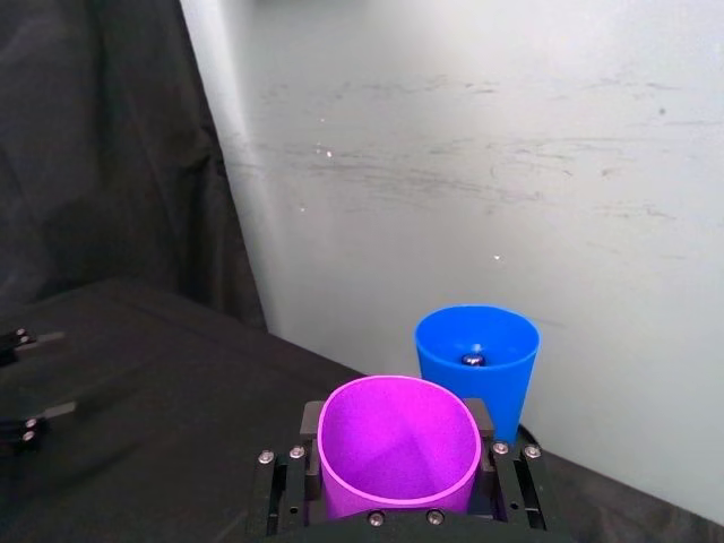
### Find the real distance, not the image one, between the spot at column 170, row 471 and the spot at column 94, row 223. Measure in mm. Leave out the unit.
535

### Find the real distance, not the image one, between the spot at column 390, row 80 and the spot at column 51, row 456. Measure in mm. Leave out the unit.
627

### Find the real distance, not the image one, between the spot at column 164, row 137 and the spot at column 214, row 325. Measure in mm. Leave out the unit.
396

### The spot at column 390, row 80 or the spot at column 164, row 137, which one's closer?
spot at column 390, row 80

### Guess how far the spot at column 94, row 223 is from the lens. Measure in mm. Leave out the unit.
754

### I'm trying to figure out if the spot at column 51, row 456 or the spot at column 214, row 25 is closer to the camera. Which?
spot at column 51, row 456

### When you look at this picture and think about how far things are from the camera, which would you say is nearer, the spot at column 214, row 325 or the spot at column 170, row 471?
spot at column 170, row 471

